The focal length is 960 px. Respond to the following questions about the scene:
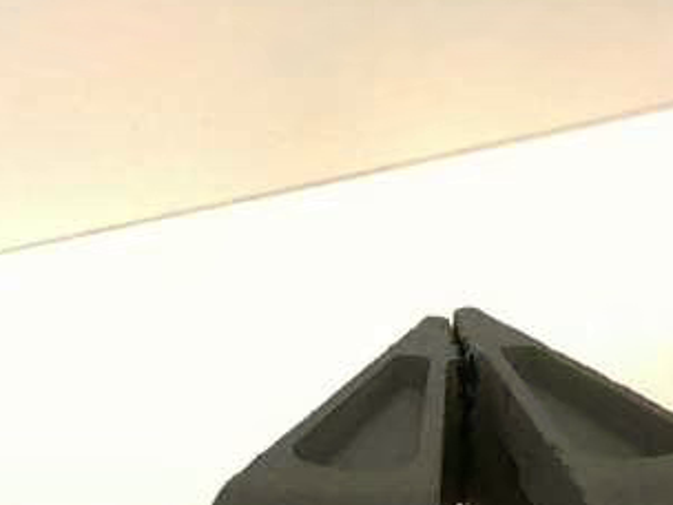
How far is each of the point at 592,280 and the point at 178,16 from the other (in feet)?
0.918

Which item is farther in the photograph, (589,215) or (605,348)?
(589,215)

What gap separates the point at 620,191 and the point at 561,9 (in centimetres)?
11.7

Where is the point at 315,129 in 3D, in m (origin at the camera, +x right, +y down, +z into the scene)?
(-0.012, -0.079, 0.612)

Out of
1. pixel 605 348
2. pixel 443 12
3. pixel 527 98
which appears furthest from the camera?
pixel 527 98

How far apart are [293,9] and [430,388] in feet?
1.553

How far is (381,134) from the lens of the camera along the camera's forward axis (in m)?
0.619

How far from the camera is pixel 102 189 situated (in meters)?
0.629

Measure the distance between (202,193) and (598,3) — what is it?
28.1 centimetres

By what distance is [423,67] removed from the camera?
0.589m

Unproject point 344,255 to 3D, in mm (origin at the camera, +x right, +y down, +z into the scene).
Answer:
(6, 1, 591)

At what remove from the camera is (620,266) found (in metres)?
0.538

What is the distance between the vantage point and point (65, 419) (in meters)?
0.546

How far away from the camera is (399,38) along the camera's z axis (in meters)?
0.573

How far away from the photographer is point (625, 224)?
55.9 cm

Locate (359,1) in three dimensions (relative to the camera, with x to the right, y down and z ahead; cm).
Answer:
(1.4, -14.8, 55.4)

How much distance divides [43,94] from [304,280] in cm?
19.1

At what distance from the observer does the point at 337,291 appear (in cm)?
57.0

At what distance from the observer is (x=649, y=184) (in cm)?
57.8

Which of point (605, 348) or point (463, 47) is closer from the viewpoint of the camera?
point (605, 348)

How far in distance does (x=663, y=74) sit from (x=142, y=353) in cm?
37.0

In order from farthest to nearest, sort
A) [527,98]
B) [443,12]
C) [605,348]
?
[527,98] → [443,12] → [605,348]
